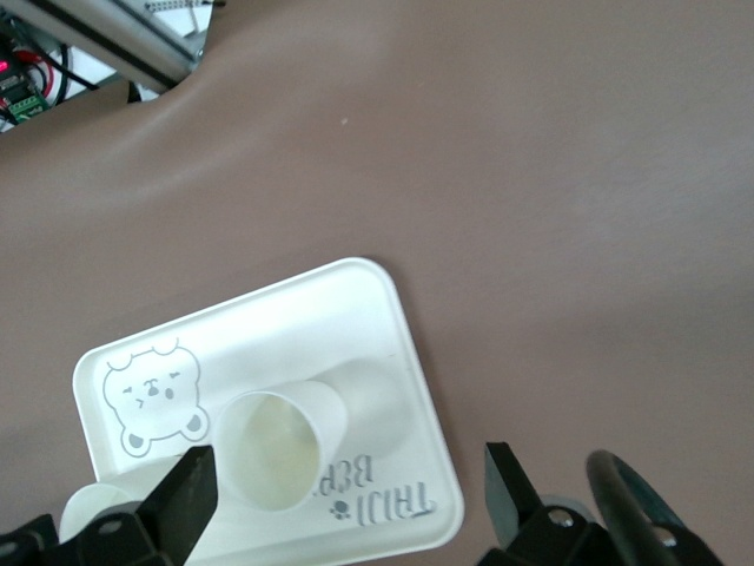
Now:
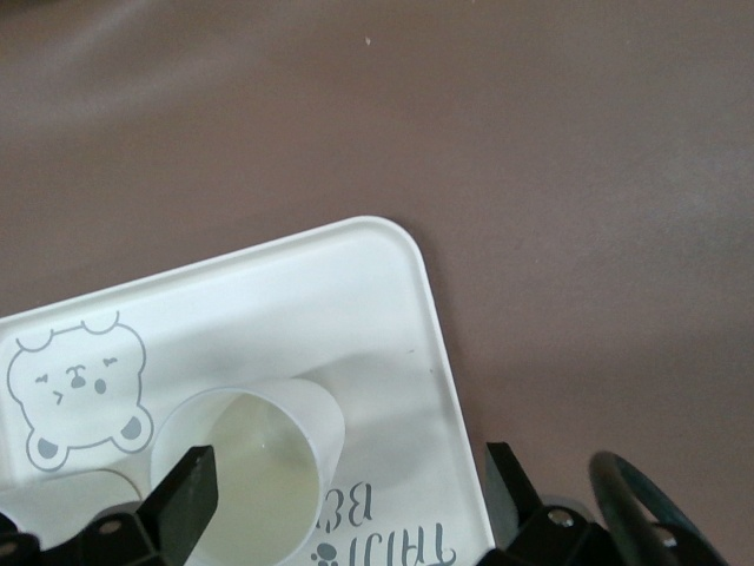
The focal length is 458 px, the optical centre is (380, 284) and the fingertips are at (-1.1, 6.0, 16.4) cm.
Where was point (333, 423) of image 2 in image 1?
[336, 412]
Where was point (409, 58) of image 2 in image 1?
[376, 132]
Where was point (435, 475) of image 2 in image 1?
[415, 447]
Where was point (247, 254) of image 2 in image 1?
[267, 291]
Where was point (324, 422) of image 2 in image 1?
[329, 412]
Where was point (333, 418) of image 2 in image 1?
[337, 408]
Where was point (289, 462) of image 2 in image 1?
[308, 442]
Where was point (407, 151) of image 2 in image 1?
[379, 204]
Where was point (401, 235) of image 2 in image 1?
[377, 271]
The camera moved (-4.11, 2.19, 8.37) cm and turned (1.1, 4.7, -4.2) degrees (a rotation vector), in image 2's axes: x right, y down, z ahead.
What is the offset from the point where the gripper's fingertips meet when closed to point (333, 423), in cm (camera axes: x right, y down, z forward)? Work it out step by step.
Same point in image 1: (336, 412)
Lens distortion: small
Without the rotation = (336, 412) rotated by (-1.1, -4.7, 4.2) degrees = (288, 418)
Disparity in x = 288 - 333 = -45 px
Pixels from centre = 288 - 380 = -92 px
Depth = (focal length × move right - pixels from centre × move ahead) / disparity = (458 × (-4.11) - (-92) × 8.37) / (-45) = (-1882.38 - (-770.04)) / (-45) = -1112.34 / (-45) = 24.7 cm
Right of the camera = (x - centre x) × depth / focal length = (333 - 380) × 24.7 / 458 = -2.5 cm
Down from the camera = (y - centre y) × depth / focal length = (423 - 284) × 24.7 / 458 = 7.5 cm
Offset = (right, down, depth) - fingertips = (-2.5, 7.5, 24.7) - (-1.1, 6.0, 16.4) = (-1.4, 1.5, 8.3) cm
If I closed now, would that point be between the fingertips? no
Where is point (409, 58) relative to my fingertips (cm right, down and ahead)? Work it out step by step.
Same point in image 1: (376, 132)
Lens distortion: small
Without the rotation = (376, 132) rotated by (-1.1, -4.7, 4.2) degrees = (349, 140)
Disparity in y = 140 - 58 = 82 px
Pixels from centre = 140 - 284 = -144 px
Depth = (focal length × move down - pixels from centre × move ahead) / disparity = (458 × 2.19 - (-144) × 8.37) / 82 = (1003.02 - (-1205.28)) / 82 = 2208.3 / 82 = 26.9 cm
Right of the camera ≈ 1.7 cm
Down from the camera ≈ -13.4 cm
Offset = (right, down, depth) - fingertips = (1.7, -13.4, 26.9) - (-1.1, 6.0, 16.4) = (2.8, -19.4, 10.5) cm
If I closed now, would that point be between the fingertips? no
